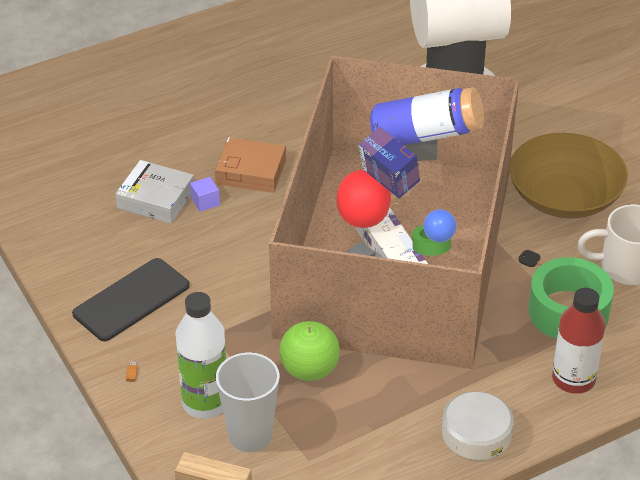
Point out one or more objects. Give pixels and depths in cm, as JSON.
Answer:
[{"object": "bowl", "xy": [568, 174], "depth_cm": 236.3}, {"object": "key", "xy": [530, 258], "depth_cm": 224.4}]

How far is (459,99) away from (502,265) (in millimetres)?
238

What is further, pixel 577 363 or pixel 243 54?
pixel 243 54

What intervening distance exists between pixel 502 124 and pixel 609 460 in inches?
36.13

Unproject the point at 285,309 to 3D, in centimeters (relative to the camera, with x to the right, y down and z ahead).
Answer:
(-4.3, 8.8, 209.9)

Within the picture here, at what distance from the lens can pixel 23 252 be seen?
2.257 metres

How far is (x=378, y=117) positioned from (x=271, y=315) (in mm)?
305

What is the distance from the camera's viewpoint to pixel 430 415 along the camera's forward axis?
6.728 feet

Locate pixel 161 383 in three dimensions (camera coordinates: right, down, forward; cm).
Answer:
(-19.9, 18.0, 208.8)

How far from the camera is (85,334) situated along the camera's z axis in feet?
7.049

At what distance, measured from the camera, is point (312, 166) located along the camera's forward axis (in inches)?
88.36

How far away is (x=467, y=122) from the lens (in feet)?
7.091

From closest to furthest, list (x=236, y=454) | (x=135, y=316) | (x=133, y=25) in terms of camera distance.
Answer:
(x=236, y=454) → (x=135, y=316) → (x=133, y=25)

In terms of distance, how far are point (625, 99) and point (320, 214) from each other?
0.522 metres

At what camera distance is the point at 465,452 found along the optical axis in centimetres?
199.0

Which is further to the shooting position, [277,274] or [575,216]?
[575,216]

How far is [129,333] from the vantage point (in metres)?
2.150

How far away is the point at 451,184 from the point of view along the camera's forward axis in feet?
7.711
